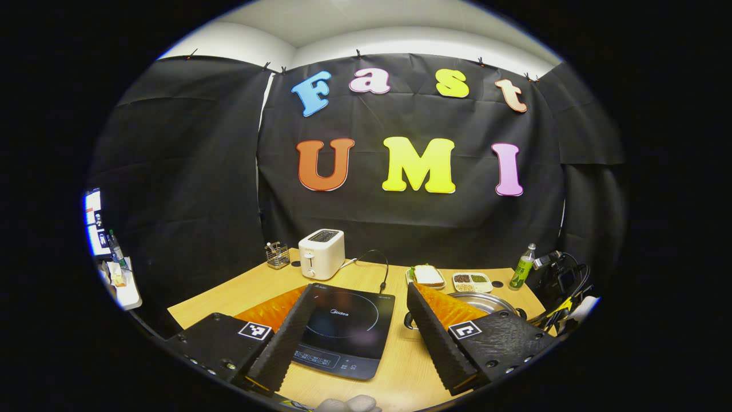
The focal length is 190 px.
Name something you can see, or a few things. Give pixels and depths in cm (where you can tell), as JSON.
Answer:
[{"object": "wire basket", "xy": [277, 254]}, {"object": "cooktop", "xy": [343, 329], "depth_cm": 32.1}, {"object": "white toaster", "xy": [321, 252], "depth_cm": 58.6}]

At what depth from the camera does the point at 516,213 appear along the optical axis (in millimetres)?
658

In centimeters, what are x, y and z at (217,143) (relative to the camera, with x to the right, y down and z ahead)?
(-73.6, -37.3, 63.9)

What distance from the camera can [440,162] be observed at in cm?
74.8

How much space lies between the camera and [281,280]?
1.893 feet

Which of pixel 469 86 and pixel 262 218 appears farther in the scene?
pixel 262 218

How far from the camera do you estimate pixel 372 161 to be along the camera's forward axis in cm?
81.8

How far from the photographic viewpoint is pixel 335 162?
2.796ft

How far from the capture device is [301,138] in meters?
0.869

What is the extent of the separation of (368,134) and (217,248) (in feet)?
3.309

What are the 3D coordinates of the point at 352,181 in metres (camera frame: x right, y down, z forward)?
(-0.052, -0.146, 0.846)

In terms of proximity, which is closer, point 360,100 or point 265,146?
point 360,100

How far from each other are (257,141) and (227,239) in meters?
0.664

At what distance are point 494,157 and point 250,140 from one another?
1.261 meters

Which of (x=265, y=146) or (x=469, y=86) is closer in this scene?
(x=469, y=86)

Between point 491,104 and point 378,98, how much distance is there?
0.605 meters

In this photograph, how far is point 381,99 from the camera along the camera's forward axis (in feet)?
2.486

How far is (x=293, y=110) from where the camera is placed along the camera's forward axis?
0.849 metres
